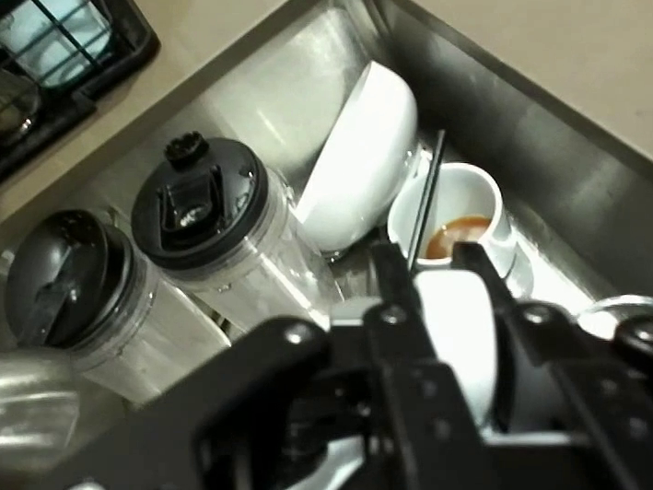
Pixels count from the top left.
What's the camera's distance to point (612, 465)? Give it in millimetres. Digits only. 85
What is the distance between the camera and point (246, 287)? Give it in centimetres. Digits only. 44.2
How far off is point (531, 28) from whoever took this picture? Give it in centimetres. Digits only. 41.8
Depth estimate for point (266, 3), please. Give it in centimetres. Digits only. 60.9
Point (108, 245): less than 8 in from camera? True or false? False
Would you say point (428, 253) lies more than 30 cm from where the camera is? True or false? True
